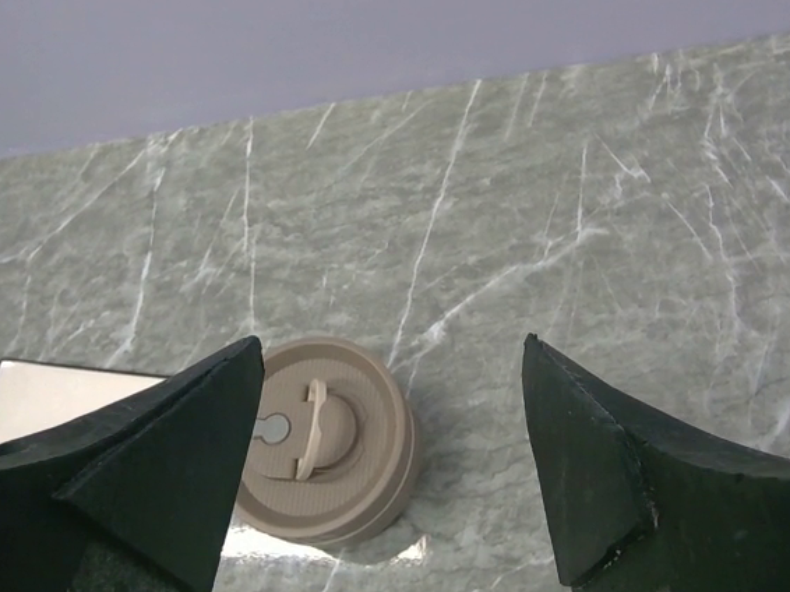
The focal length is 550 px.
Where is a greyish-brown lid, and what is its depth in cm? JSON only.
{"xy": [331, 469], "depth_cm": 30.4}
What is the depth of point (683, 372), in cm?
34.9
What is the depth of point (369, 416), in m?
0.31
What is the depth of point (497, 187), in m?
0.46
